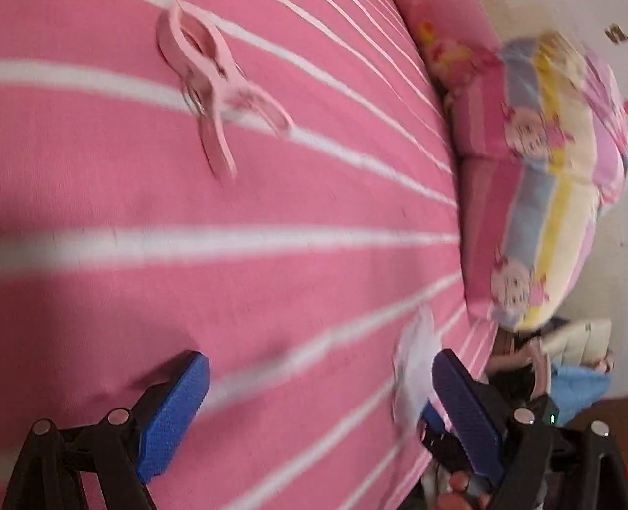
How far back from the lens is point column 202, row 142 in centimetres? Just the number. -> 12.6
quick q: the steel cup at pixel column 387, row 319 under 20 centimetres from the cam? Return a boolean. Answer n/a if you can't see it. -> n/a
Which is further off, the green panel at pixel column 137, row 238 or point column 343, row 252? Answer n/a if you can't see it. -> n/a
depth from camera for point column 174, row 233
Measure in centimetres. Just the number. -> 11.1
